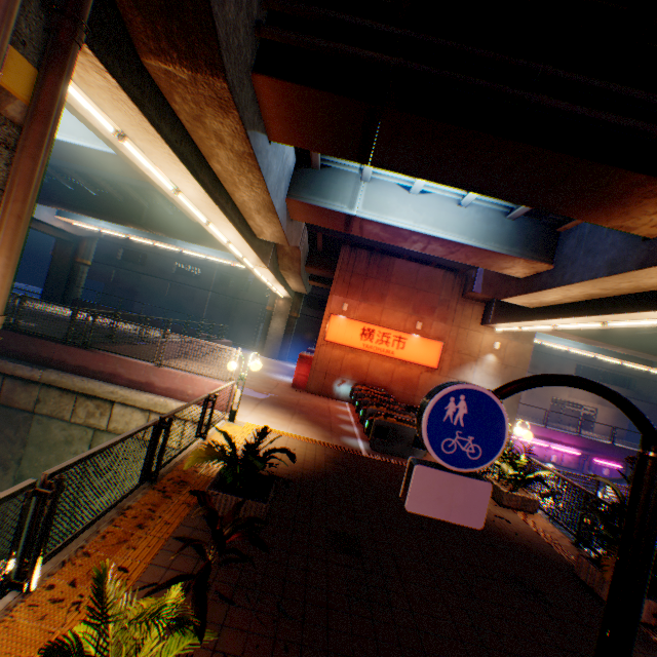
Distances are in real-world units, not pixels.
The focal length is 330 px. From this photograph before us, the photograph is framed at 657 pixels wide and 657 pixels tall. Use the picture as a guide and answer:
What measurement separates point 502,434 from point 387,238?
1171 centimetres

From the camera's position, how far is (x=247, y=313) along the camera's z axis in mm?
43562

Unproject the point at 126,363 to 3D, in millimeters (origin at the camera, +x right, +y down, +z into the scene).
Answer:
(-6707, 1178, 10922)

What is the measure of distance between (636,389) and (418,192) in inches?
2062

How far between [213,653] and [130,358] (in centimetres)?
1005

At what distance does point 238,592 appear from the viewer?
158 inches

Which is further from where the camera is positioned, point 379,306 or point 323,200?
point 379,306

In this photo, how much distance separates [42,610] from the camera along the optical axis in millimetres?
3211

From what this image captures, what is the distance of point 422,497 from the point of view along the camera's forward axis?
2.06 meters

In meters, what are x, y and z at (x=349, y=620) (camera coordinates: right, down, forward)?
(0.26, 3.56, 4.01)

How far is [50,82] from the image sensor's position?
2807mm

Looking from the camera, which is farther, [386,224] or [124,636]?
[386,224]

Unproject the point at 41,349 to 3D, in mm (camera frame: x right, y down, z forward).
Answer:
(-9519, 698, 10898)

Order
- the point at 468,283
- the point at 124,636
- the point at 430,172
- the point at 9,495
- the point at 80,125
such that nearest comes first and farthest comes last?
the point at 124,636
the point at 9,495
the point at 430,172
the point at 80,125
the point at 468,283

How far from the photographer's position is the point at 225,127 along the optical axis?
6.51 metres

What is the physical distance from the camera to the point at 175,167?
7.52 m

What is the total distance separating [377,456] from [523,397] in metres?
41.9

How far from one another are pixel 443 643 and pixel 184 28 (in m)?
8.79

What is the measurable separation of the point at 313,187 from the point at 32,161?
9.59 m

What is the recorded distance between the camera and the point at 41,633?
3004 mm

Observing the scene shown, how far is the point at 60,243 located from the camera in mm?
32219

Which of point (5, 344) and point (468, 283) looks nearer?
point (5, 344)

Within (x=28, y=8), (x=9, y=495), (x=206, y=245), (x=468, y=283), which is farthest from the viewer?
(x=206, y=245)
